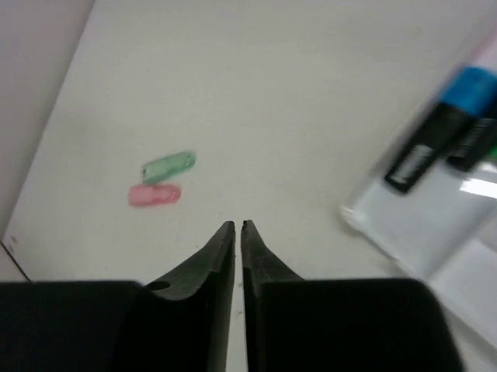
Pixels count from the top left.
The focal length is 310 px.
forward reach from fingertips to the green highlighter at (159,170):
190 mm
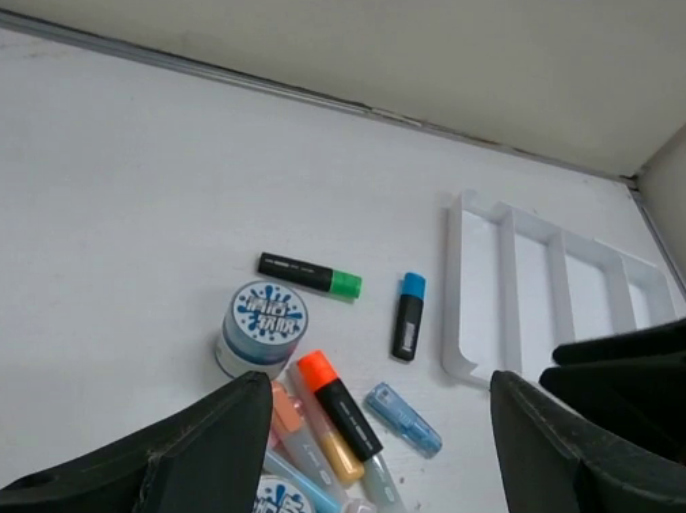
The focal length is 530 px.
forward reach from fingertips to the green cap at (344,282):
290 mm
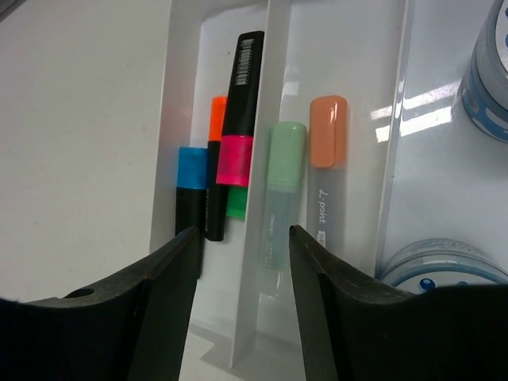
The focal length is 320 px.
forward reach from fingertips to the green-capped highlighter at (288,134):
76 mm
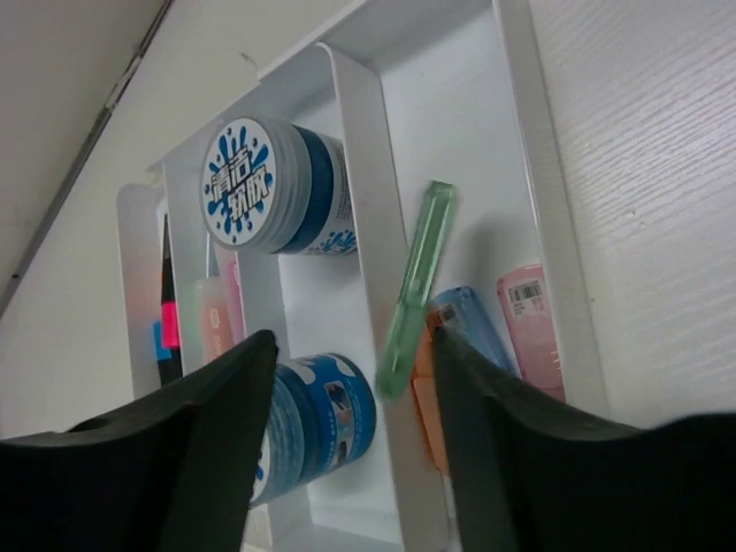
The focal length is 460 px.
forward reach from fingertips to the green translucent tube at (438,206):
48 mm
